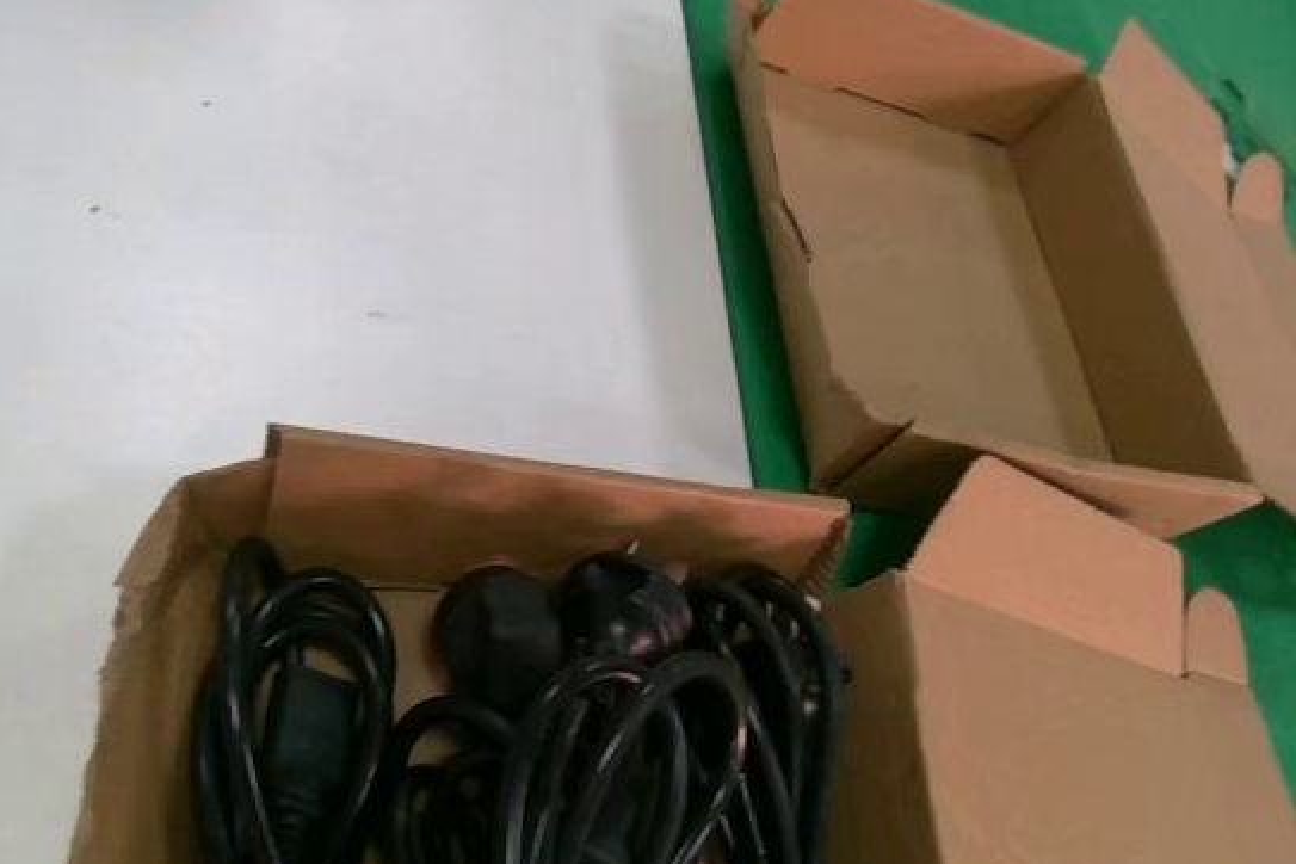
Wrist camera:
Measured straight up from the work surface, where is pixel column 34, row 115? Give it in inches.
0.0

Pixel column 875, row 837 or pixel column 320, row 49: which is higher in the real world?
pixel column 875, row 837

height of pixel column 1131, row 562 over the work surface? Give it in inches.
1.5

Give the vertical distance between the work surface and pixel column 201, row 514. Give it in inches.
1.3

